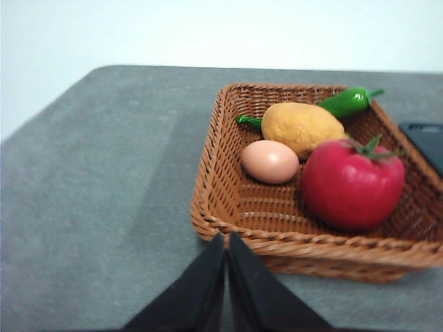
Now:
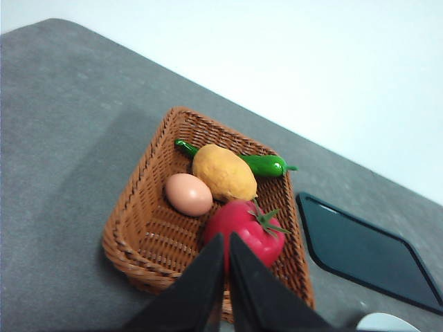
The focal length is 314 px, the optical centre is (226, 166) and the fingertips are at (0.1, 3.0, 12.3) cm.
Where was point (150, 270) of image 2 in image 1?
[253, 238]
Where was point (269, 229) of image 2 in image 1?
[378, 157]
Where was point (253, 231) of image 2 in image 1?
[359, 164]
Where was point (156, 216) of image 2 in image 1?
[244, 195]
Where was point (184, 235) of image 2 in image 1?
[281, 205]
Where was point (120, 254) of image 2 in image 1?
[214, 232]
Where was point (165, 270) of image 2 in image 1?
[270, 234]
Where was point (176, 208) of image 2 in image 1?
[262, 181]
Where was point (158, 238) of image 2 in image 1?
[255, 215]
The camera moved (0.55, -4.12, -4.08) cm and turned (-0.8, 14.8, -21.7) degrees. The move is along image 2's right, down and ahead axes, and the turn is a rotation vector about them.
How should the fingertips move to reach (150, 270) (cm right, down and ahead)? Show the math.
Same point in image 1: (253, 238)
Lens distortion: small
Corrected for the turn = (253, 238) rotated by (0.8, -14.8, 21.7) degrees = (145, 225)
Shift in y = 225 - 270 = -45 px
Pixels from centre = 225 - 166 = 59 px
Depth = (focal length * move down - pixels from centre * move ahead) / shift = (314 * (-4.12) - 59 * (-4.08)) / (-45) = (-1293.68 - (-240.72)) / (-45) = -1052.96 / (-45) = 23.4 cm
Right of the camera = (x - centre x) * depth / focal length = (150 - 226) * 23.4 / 314 = -5.7 cm
Down from the camera = (y - centre y) * depth / focal length = (270 - 166) * 23.4 / 314 = 7.8 cm
Offset = (right, down, depth) - fingertips = (-5.7, 7.8, 23.4) - (0.1, 3.0, 12.3) = (-5.8, 4.8, 11.1) cm
Would closing now pinch that exact spot? no
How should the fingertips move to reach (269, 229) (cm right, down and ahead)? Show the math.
Same point in image 1: (378, 157)
Lens distortion: small
Corrected for the turn = (378, 157) rotated by (0.8, -14.8, 21.7) degrees = (283, 191)
Shift in y = 191 - 229 = -38 px
Pixels from centre = 191 - 166 = 25 px
Depth = (focal length * move down - pixels from centre * move ahead) / shift = (314 * (-4.12) - 25 * (-4.08)) / (-38) = (-1293.68 - (-102)) / (-38) = -1191.68 / (-38) = 31.4 cm
Right of the camera = (x - centre x) * depth / focal length = (269 - 226) * 31.4 / 314 = 4.3 cm
Down from the camera = (y - centre y) * depth / focal length = (229 - 166) * 31.4 / 314 = 6.3 cm
Offset = (right, down, depth) - fingertips = (4.3, 6.3, 31.4) - (0.1, 3.0, 12.3) = (4.2, 3.3, 19.1) cm
Would closing now pinch that exact spot? no
